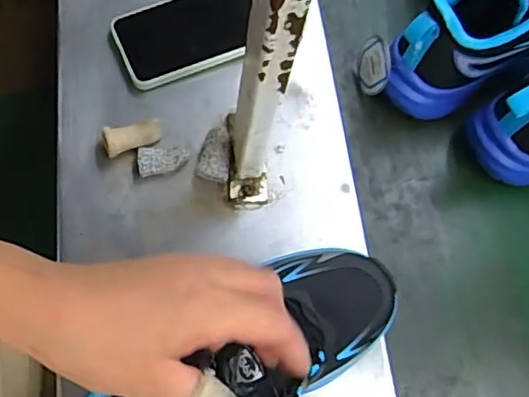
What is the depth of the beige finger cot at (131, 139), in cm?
47.1
